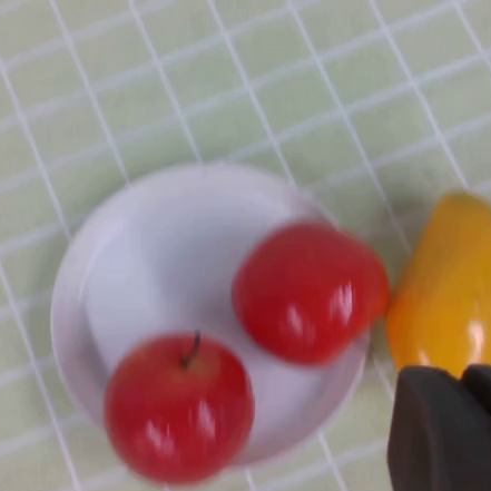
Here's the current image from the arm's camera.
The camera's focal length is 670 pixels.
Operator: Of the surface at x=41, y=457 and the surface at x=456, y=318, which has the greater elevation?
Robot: The surface at x=456, y=318
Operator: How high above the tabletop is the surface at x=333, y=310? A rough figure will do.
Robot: 75 mm
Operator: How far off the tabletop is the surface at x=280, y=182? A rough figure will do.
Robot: 16 mm
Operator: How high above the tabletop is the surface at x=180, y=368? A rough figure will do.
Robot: 75 mm
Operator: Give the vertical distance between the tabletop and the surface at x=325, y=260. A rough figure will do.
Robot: 79 mm
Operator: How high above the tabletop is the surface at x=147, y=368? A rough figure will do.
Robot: 74 mm
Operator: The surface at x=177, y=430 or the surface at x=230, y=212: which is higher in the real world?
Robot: The surface at x=177, y=430
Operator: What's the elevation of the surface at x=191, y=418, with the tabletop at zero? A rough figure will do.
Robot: 77 mm
